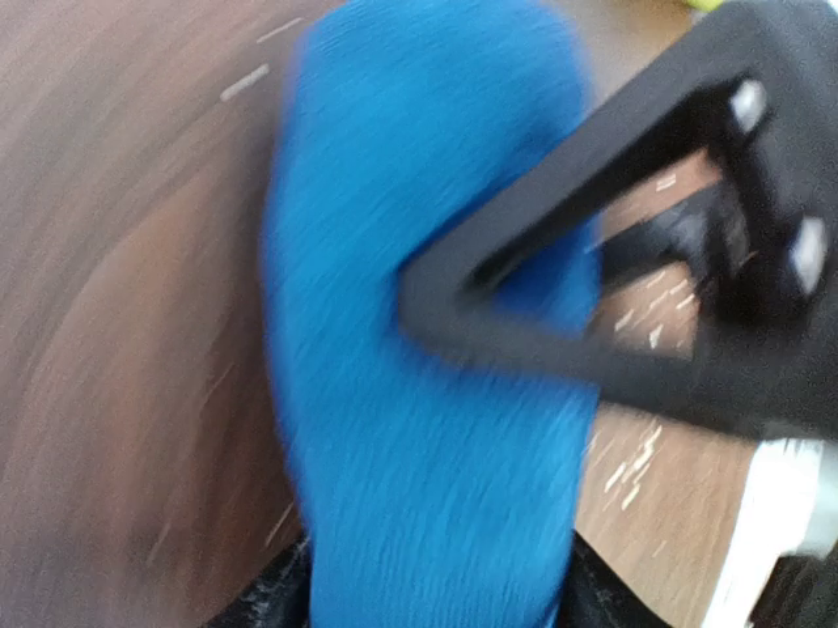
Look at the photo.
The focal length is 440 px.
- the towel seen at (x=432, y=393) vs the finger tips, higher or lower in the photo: higher
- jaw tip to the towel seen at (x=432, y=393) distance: 4.7 cm
